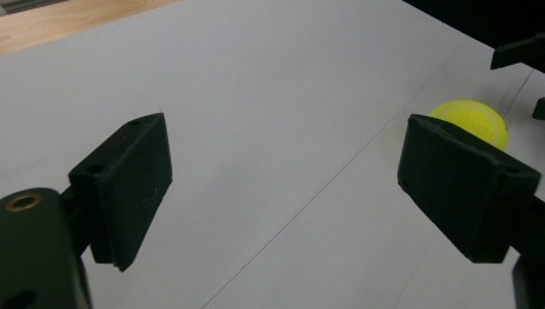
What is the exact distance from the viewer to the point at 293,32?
391mm

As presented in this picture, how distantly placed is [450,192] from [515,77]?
0.475m

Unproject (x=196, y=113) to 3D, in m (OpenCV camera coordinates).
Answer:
(-0.071, -0.038, 0.277)

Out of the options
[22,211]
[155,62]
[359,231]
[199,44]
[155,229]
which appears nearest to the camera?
[22,211]

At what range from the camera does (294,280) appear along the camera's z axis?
205mm

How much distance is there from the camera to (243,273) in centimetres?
20.1

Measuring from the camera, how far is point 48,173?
0.714 ft

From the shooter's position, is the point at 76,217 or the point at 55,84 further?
the point at 55,84

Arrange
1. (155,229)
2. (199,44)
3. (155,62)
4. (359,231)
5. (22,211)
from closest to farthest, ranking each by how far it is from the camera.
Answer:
(22,211) → (155,229) → (359,231) → (155,62) → (199,44)

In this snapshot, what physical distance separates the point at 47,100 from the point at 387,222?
1.019 feet

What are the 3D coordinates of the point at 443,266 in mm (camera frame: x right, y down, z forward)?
(134, 88, 234)

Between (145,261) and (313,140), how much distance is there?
0.175 m

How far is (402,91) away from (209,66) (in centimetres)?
22.6

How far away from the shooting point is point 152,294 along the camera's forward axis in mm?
183

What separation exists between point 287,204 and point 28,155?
0.204m

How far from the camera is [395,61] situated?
39.8 centimetres

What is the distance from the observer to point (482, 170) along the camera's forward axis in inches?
2.84

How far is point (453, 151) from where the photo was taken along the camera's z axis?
0.080 metres

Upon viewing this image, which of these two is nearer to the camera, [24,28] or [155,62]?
[155,62]

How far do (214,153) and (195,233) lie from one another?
0.072 metres

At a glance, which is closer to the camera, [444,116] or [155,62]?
[444,116]

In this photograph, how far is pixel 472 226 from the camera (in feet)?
0.247

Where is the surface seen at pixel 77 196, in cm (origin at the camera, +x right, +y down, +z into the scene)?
(-4.5, 1.0, 6.8)
